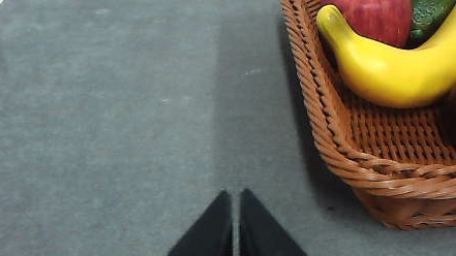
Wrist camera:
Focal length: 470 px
### To close the horizontal gap between the banana at (426, 50) and the gripper by moving only the gripper, should it be shifted left or right?
right

### If someone said the camera shows the banana at (426, 50) on the gripper's right, would you agree or disagree?
agree

